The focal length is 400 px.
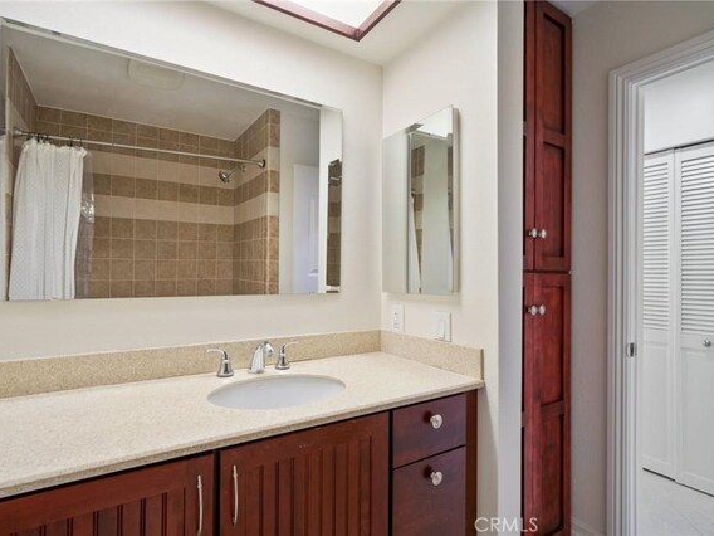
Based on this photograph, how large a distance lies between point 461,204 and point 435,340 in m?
0.56

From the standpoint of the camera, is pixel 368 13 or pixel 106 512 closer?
pixel 106 512

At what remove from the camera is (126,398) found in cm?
124

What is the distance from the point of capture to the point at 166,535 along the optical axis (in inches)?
36.4

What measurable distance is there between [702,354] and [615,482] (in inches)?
41.7

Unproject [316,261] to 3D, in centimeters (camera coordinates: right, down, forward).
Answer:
(-18, -3, 180)

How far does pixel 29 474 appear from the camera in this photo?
2.56ft

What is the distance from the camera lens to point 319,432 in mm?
1122

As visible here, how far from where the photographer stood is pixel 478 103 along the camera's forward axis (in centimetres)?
149

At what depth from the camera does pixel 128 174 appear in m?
1.43

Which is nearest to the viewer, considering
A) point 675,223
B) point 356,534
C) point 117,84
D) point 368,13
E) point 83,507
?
point 83,507

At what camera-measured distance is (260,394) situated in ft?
4.88

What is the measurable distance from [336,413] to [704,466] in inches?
91.0

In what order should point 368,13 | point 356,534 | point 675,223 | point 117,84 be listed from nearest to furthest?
point 356,534, point 117,84, point 368,13, point 675,223

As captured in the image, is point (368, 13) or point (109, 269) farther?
point (368, 13)

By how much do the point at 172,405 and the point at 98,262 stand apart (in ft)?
1.90

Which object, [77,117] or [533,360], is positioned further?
[533,360]

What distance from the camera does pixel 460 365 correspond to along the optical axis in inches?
59.9

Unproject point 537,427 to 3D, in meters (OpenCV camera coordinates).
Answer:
(0.73, 0.65, 1.63)

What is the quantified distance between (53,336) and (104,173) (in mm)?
569

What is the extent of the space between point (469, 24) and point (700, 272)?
1878 mm

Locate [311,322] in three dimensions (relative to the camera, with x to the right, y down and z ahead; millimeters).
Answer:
(-204, 244, 1791)

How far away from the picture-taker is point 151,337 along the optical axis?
1451 millimetres
